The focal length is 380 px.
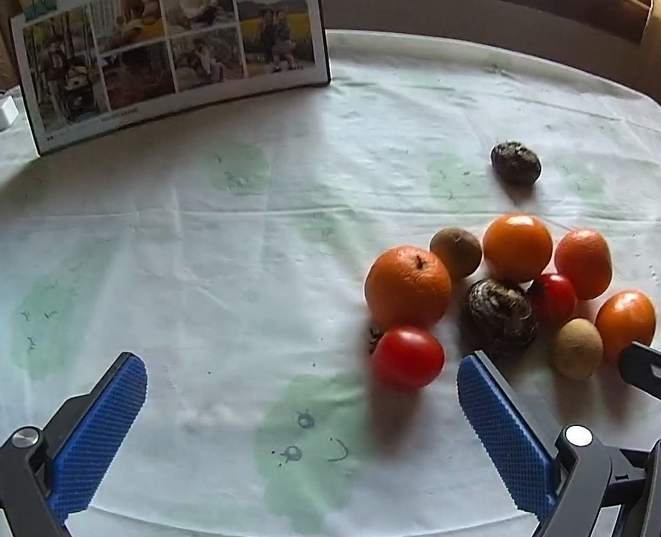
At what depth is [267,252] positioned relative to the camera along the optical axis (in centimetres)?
20.5

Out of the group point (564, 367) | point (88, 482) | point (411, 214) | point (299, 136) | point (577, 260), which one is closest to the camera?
point (88, 482)

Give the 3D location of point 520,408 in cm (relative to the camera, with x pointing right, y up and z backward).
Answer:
(4.7, -3.5, -8.2)

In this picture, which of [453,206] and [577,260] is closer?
[577,260]

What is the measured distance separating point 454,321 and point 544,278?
0.173 feet

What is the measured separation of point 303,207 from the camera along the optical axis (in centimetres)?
22.8

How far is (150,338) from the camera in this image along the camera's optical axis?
0.546 feet

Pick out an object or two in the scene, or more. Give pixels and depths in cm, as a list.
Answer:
- dark scaly fruit (499, 317): 15.8 cm
- tomato (406, 357): 14.0 cm
- photo calendar (172, 48): 27.5 cm

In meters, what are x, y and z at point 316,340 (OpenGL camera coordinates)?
(-0.006, -0.032, -0.172)

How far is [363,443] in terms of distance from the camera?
0.142m

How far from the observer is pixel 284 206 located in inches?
9.01

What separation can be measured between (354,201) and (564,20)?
768mm

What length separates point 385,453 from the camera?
13.9cm

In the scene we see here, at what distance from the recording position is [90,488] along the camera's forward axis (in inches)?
2.59

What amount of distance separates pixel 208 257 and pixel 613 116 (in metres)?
0.498

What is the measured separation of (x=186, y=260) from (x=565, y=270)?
0.205m

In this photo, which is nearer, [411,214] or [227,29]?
[411,214]

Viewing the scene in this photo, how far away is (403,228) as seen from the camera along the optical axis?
8.64 inches
